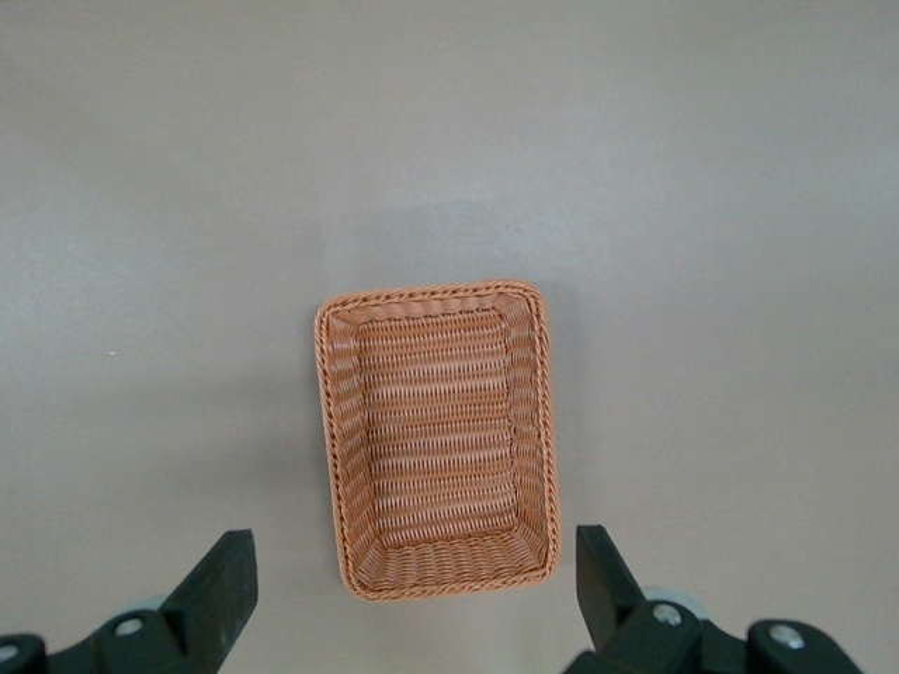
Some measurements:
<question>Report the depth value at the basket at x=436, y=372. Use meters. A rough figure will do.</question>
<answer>0.63 meters.</answer>
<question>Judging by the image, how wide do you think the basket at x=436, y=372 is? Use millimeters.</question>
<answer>239 millimeters.</answer>
